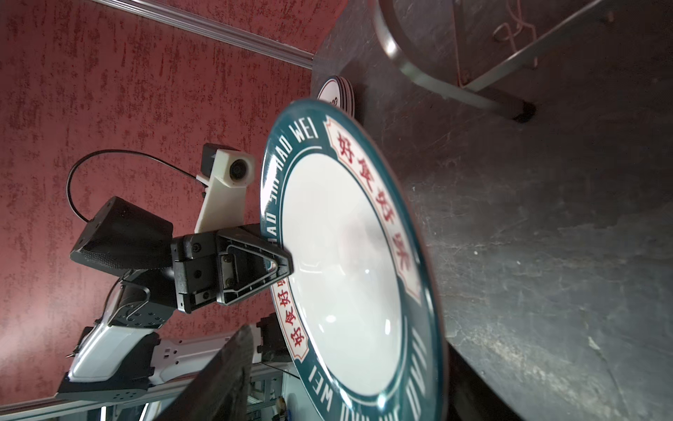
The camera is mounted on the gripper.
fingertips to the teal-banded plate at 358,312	4.9 centimeters
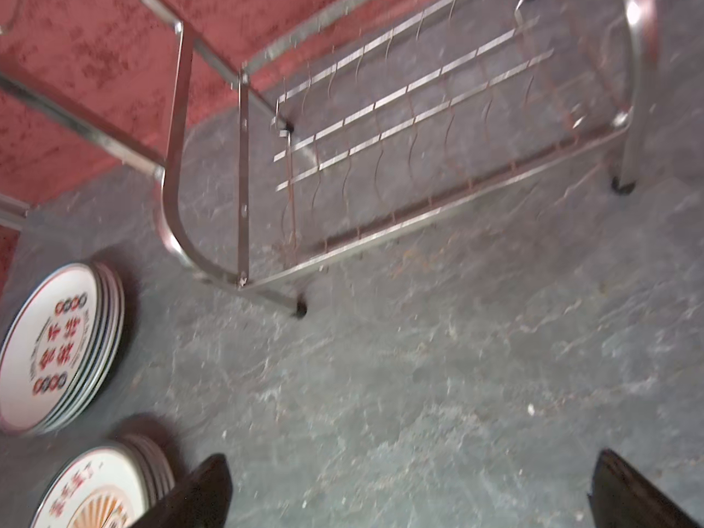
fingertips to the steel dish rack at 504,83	36.3 centimeters
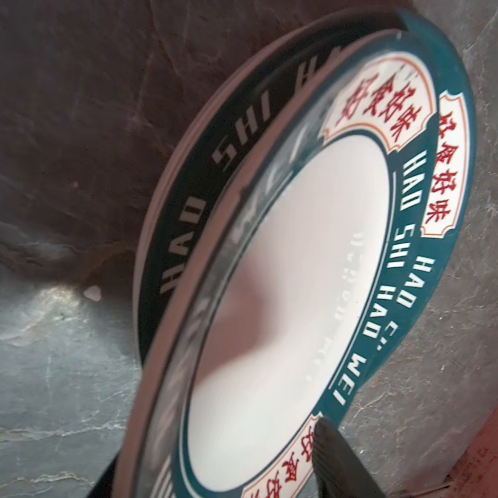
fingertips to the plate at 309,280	6.5 centimeters
